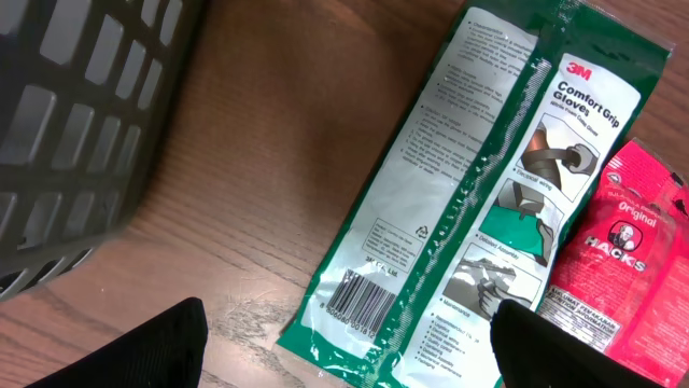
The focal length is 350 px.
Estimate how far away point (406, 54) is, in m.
0.244
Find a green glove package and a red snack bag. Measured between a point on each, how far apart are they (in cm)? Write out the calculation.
Green glove package: pixel (544, 74), depth ≈ 22.7 cm
Red snack bag: pixel (616, 302), depth ≈ 21.0 cm
Offset in the image plane ≈ 14.8 cm
Depth offset = 22.7 − 21.0 = 1.7 cm
Total distance = √(offset in the image plane² + depth offset²) = √(14.8² + 1.7²) = 14.9 cm
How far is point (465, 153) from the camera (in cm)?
22.7
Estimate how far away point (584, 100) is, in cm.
22.5
